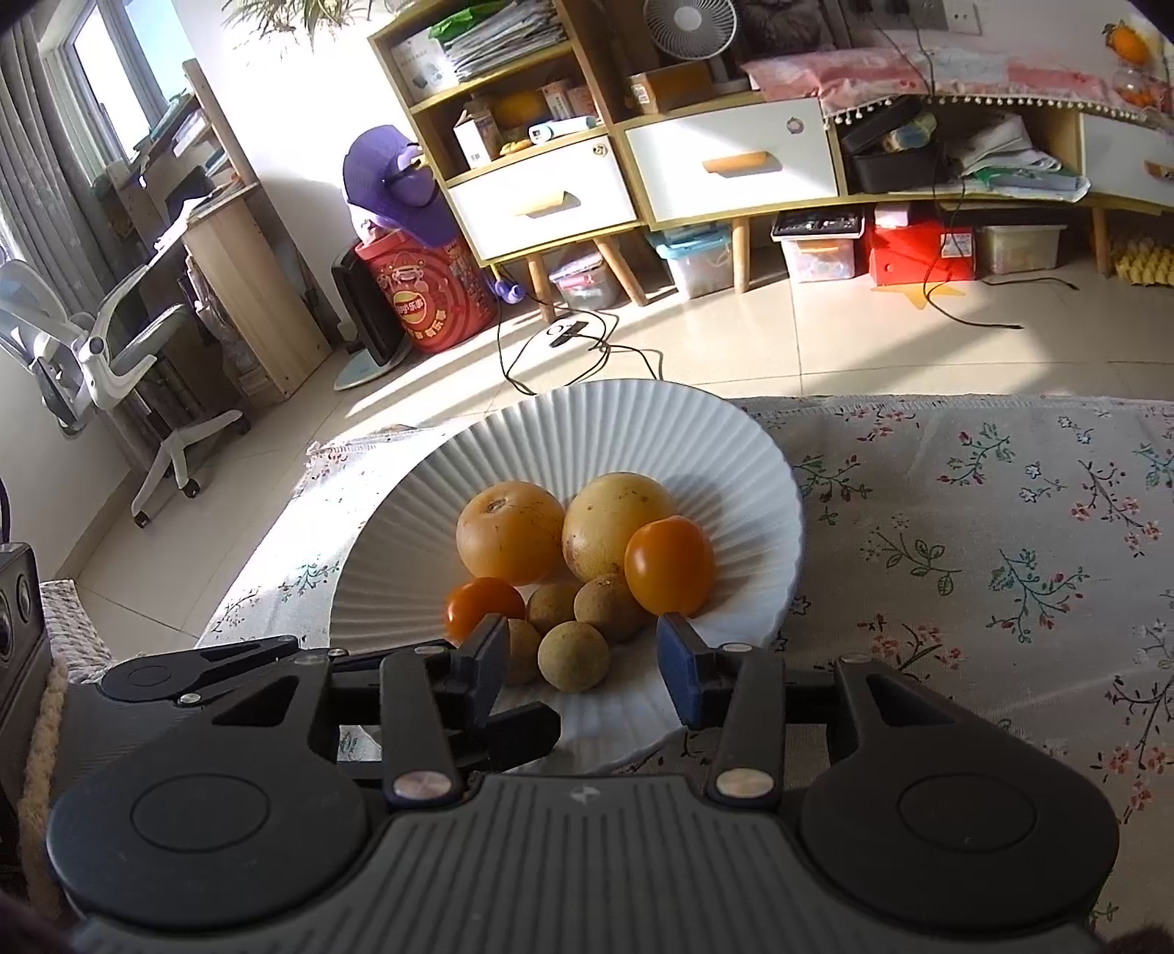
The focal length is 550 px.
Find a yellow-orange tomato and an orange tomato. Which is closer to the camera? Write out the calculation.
Yellow-orange tomato: at (670, 571), depth ≈ 18.2 cm
Orange tomato: at (486, 594), depth ≈ 21.1 cm
Compare the depths: 18.2 < 21.1
Closer: yellow-orange tomato
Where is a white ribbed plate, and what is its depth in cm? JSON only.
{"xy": [719, 465], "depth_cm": 22.8}
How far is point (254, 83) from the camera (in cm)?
102.6
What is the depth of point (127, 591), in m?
1.193
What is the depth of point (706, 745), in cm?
17.3
